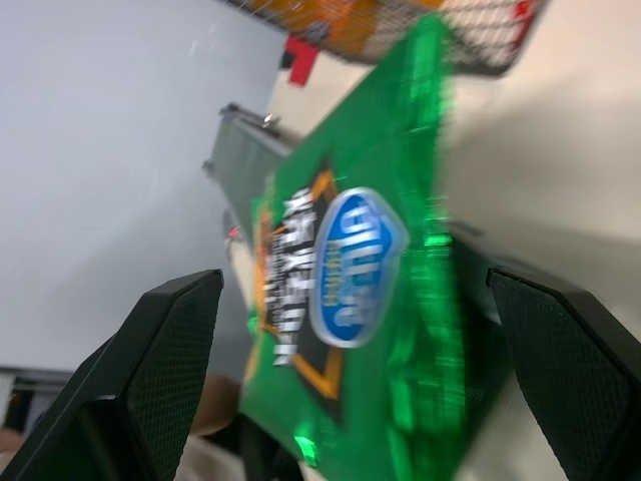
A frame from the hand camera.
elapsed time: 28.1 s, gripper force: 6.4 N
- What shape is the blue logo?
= Roughly oval.
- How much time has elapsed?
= 28.1 s
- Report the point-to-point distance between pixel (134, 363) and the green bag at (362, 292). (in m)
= 0.073
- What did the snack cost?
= Can't tell from the photo.
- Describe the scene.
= A shiny green packet with a blue and white logo is between two dark gripper fingers, above a pale surface. Behind it are a grey object and part of a wire mesh basket holding something orange. The view is tilted and somewhat blurry, with a plain pale area on the left.
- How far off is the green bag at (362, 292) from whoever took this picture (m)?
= 0.121
